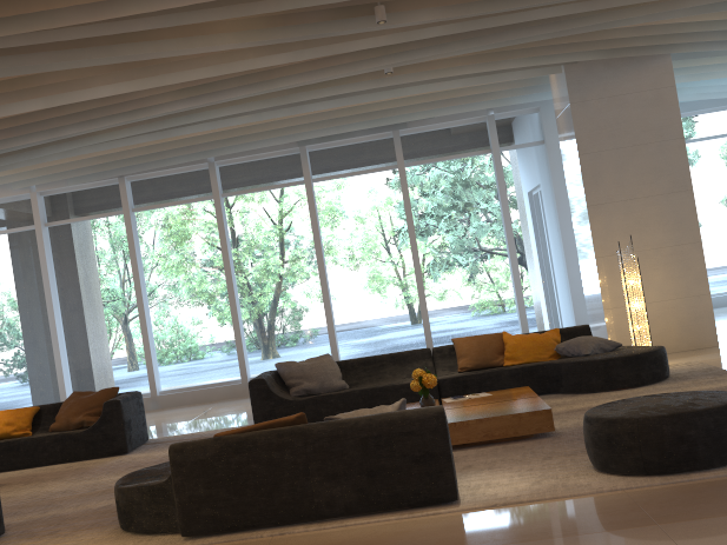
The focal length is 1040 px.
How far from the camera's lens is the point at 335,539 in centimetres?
574

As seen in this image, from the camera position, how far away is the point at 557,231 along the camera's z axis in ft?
50.2

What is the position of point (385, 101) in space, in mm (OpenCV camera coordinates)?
(297, -2314, 14168)

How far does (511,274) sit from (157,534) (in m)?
9.57

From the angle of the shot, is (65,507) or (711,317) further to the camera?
(711,317)

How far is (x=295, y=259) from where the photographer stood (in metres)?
15.5

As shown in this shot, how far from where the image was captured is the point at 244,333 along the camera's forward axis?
15.5 metres

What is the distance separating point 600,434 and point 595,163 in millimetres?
6874

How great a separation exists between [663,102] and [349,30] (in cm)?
529

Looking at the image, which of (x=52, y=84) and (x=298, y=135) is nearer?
(x=52, y=84)

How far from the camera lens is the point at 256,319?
15.5 metres

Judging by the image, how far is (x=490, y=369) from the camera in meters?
10.8

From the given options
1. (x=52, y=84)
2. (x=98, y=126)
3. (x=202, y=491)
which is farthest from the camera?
(x=98, y=126)

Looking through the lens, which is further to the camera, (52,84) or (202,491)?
(52,84)

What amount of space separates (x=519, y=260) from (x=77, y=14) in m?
9.25

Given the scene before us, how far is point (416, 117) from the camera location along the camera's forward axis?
47.6 feet

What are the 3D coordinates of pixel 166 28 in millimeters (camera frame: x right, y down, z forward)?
(-1605, -1989, 8426)

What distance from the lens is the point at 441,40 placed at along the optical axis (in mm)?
10301

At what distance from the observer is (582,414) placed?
8.77 m

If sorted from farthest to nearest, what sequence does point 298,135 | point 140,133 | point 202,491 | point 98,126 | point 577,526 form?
point 298,135 > point 140,133 > point 98,126 > point 202,491 > point 577,526

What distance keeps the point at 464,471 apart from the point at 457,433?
870 millimetres

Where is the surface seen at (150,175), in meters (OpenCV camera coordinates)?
(-3.20, -1.45, 15.52)

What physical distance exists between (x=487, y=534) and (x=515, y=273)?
994 centimetres
